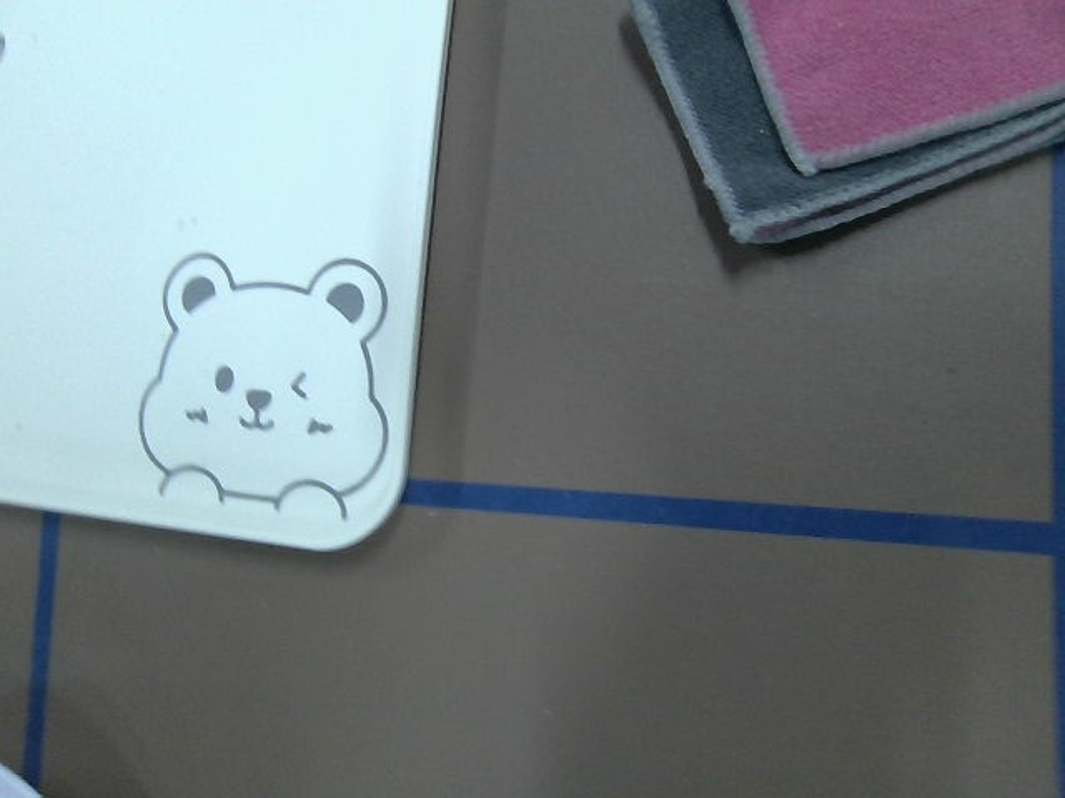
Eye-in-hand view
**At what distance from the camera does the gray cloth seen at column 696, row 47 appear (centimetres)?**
From where the picture was taken, the gray cloth seen at column 696, row 47 is about 26.9 cm away.

